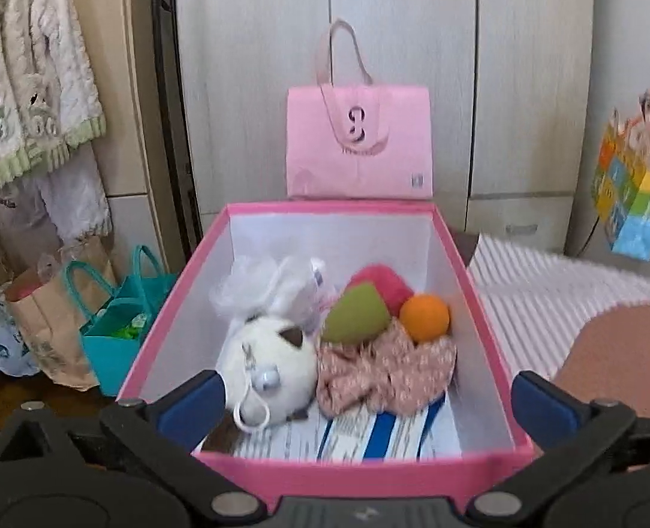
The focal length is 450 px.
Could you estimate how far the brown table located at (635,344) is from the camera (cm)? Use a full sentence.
Measured from the camera, the brown table located at (635,344) is 37.3 cm away.
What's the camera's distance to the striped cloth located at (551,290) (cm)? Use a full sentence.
The estimated depth of the striped cloth located at (551,290) from the camera is 47.6 cm.
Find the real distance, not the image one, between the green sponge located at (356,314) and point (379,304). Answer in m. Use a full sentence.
The segment joining the green sponge located at (356,314) and point (379,304) has a length of 0.019 m.
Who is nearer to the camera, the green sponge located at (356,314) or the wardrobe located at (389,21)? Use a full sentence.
From the camera's viewpoint, the closer of the green sponge located at (356,314) and the wardrobe located at (389,21) is the green sponge.
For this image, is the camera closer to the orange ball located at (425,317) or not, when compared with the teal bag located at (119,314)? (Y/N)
Y.
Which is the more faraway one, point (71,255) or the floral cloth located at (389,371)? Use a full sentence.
Of point (71,255) and the floral cloth located at (389,371), the more remote from the camera is point (71,255).
